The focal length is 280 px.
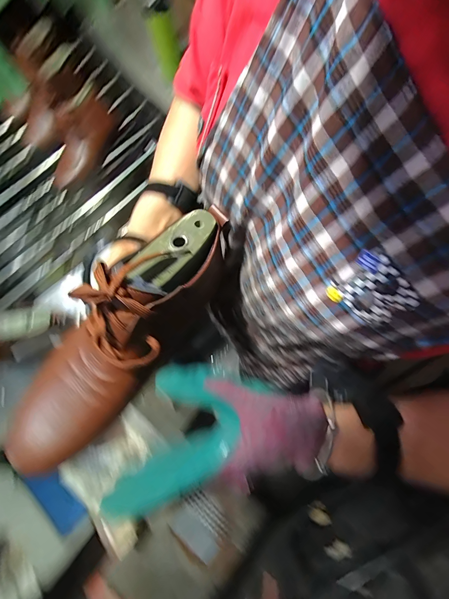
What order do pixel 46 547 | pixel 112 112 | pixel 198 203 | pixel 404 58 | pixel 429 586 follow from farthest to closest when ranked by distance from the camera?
pixel 112 112, pixel 46 547, pixel 429 586, pixel 198 203, pixel 404 58

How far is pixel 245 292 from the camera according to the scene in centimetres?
32.5

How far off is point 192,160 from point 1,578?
0.966 metres

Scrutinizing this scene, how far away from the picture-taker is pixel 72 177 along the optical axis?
0.775 meters

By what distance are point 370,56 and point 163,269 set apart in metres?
0.191

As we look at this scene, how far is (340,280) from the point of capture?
0.204 meters

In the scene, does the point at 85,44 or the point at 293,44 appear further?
the point at 85,44

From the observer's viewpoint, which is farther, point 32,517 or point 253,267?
point 32,517

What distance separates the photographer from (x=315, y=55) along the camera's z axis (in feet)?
0.561

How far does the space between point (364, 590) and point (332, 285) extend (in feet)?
1.920

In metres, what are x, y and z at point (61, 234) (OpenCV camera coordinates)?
(-0.461, -0.184, 0.789)

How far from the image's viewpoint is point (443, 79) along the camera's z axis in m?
0.130

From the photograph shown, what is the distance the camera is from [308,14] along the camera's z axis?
0.169 m

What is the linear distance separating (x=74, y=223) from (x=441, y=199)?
85.8cm

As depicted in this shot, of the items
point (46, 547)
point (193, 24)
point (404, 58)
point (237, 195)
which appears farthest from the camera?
point (46, 547)

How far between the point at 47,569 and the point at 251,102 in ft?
3.334

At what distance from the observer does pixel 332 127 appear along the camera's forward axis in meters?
0.173

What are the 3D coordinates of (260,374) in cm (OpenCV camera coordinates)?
(6.6, 13.7, 51.0)

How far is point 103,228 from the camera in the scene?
79.9 cm

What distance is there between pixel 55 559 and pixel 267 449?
845 millimetres

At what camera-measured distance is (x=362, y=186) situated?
17.3 cm

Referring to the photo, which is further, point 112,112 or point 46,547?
point 112,112

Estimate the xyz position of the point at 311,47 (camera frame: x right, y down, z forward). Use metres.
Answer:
(0.054, -0.155, 0.171)
